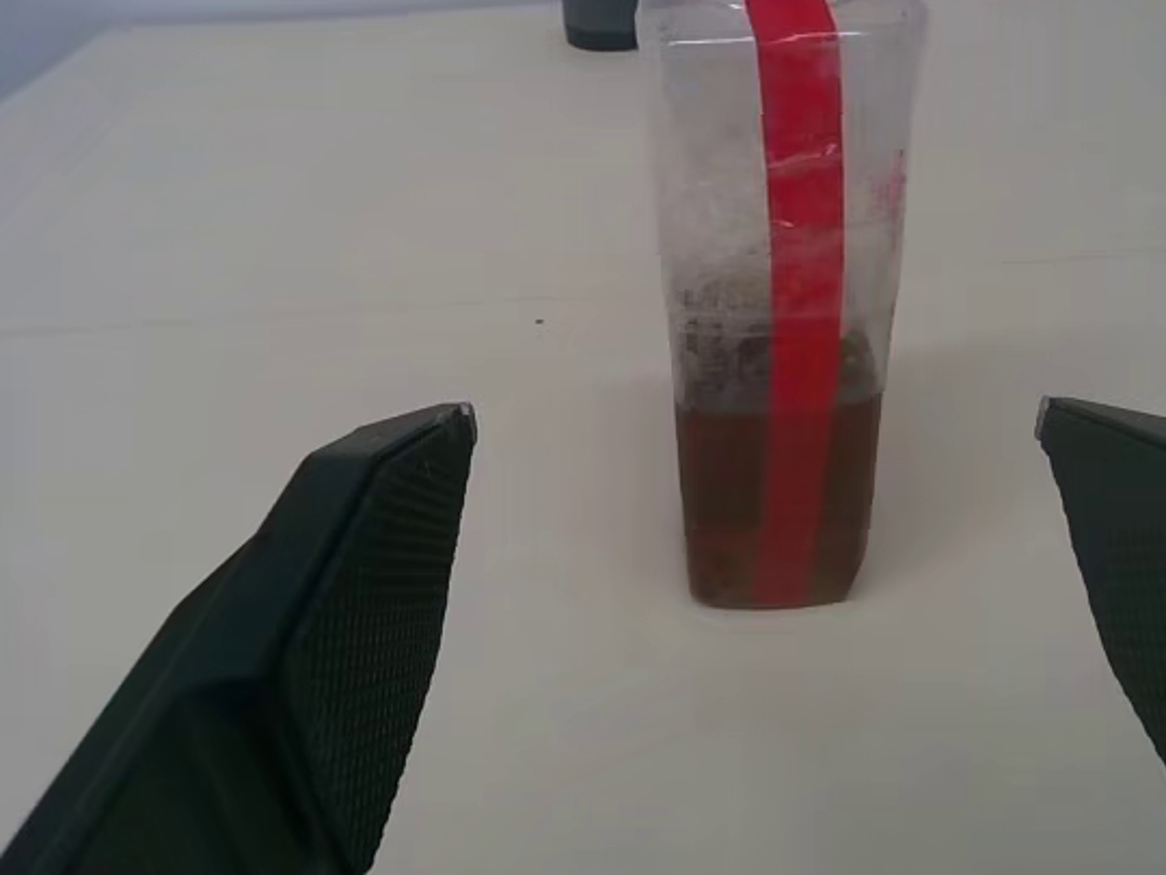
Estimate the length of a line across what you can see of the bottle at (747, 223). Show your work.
Real span ≈ 4.4 cm
Opposite edges: (659, 223), (901, 223)
Apparent span = 901 - 659 = 242 px
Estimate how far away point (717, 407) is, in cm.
17.1
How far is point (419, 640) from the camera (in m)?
0.081
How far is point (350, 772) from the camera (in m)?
0.066
